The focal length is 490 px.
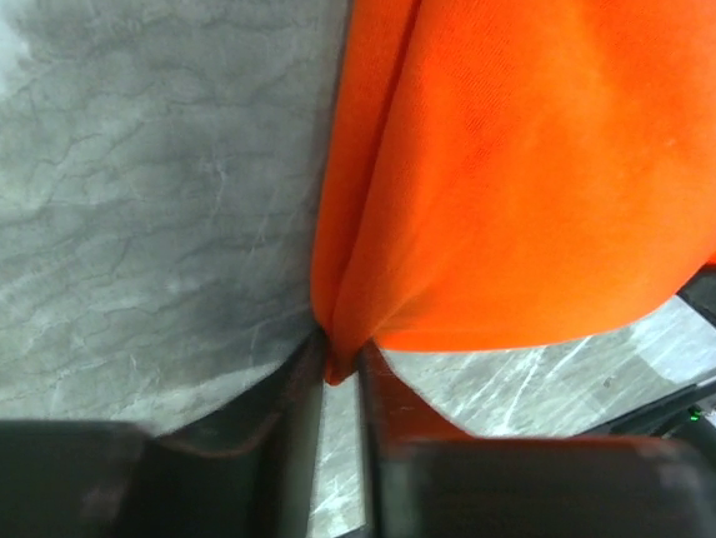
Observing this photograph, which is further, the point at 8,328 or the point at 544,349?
the point at 544,349

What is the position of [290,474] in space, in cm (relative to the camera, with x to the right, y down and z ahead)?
(-1.3, 4.0, 9.5)

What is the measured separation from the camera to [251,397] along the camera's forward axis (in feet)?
0.302

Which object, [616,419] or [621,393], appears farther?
[616,419]

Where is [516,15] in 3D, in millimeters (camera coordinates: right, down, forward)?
(32, -51, 99)

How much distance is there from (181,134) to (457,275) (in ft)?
0.287

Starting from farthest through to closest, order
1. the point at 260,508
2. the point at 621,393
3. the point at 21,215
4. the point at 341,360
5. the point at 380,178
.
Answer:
the point at 621,393
the point at 341,360
the point at 380,178
the point at 21,215
the point at 260,508

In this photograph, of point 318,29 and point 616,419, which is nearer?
point 318,29

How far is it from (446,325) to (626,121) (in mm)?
80

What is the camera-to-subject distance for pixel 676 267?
0.669ft

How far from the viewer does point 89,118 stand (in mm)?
84

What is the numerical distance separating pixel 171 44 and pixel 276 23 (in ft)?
0.061

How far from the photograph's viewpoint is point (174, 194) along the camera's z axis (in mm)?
99

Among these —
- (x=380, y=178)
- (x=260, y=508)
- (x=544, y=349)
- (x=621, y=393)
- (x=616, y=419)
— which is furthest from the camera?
(x=616, y=419)

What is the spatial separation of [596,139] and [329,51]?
3.28 inches

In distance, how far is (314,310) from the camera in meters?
0.139

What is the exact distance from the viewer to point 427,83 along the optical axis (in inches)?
4.02

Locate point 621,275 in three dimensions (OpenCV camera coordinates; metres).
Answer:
(0.101, 0.003, 0.187)

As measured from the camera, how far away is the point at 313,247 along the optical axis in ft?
0.412

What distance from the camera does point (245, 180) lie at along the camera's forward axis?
0.105 metres

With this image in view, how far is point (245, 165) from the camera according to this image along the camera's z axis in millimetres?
103

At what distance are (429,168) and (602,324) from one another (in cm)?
14.0
